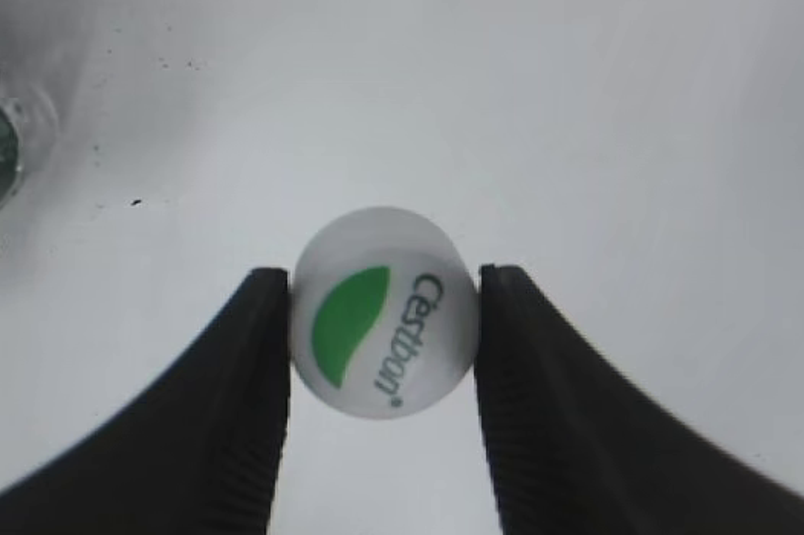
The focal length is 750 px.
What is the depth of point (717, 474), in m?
0.07
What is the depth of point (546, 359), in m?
0.09
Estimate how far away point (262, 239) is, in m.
0.30
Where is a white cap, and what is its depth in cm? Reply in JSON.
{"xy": [384, 312], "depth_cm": 10.9}
